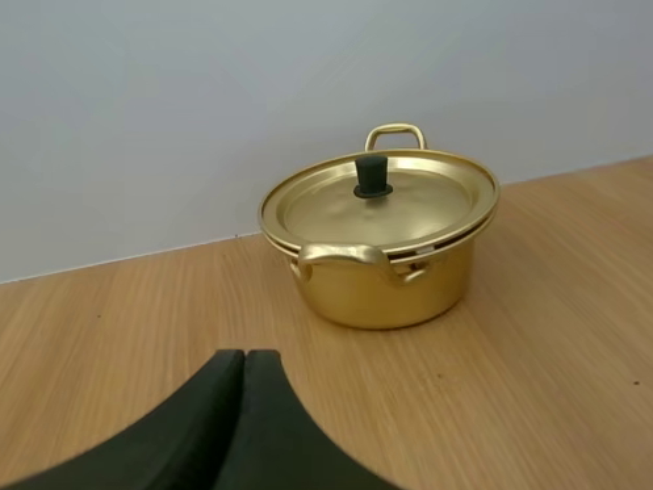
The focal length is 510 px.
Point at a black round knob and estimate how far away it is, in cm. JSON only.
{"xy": [373, 185], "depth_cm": 35.9}
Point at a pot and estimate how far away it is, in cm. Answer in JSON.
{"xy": [376, 227], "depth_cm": 32.8}
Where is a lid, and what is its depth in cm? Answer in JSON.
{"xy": [402, 201], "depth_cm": 35.3}
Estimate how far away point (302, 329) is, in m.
0.37
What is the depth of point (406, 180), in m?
0.39
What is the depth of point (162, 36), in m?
0.41
